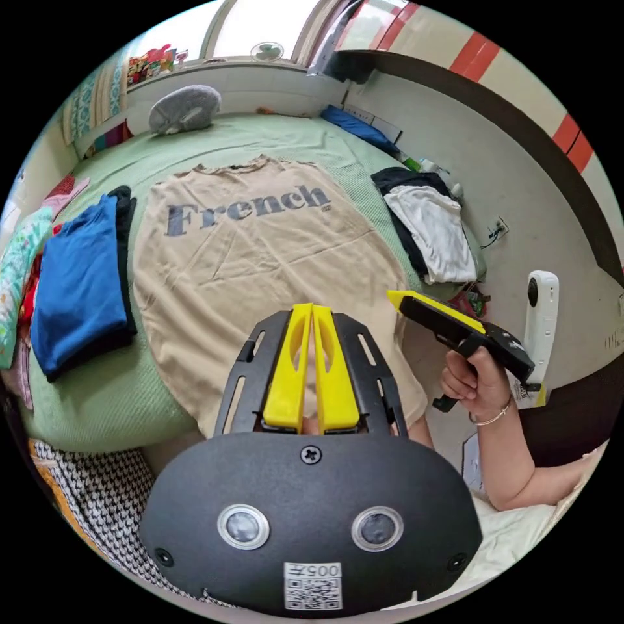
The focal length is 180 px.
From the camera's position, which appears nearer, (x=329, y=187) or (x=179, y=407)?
(x=179, y=407)

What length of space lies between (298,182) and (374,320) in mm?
421

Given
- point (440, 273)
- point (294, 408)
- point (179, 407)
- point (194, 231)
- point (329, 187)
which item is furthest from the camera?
point (329, 187)

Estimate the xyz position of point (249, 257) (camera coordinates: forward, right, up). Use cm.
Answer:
(31.3, -11.8, 10.7)

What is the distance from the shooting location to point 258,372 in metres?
0.08

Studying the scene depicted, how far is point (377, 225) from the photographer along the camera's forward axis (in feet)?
1.42

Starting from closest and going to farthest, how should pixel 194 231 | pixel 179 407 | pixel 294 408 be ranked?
pixel 294 408 < pixel 179 407 < pixel 194 231

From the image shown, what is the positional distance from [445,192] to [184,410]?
0.91m

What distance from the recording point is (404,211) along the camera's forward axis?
42.1 cm

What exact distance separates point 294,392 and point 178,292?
29.8 centimetres

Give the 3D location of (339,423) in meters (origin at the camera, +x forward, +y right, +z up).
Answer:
(0.062, 0.010, -0.041)

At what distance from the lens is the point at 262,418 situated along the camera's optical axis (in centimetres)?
6.4

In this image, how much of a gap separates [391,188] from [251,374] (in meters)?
0.62

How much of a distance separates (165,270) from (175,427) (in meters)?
0.28

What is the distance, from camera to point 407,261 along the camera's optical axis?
0.41 meters

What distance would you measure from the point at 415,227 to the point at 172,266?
0.56 meters

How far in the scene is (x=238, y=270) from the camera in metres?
0.30

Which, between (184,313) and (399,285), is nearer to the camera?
(184,313)

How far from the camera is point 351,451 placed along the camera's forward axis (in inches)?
1.84

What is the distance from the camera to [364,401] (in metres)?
0.07

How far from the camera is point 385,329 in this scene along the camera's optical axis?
31.9 centimetres

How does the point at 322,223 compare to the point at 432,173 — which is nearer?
the point at 322,223

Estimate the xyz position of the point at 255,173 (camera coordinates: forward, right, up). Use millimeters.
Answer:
(412, -167, 410)
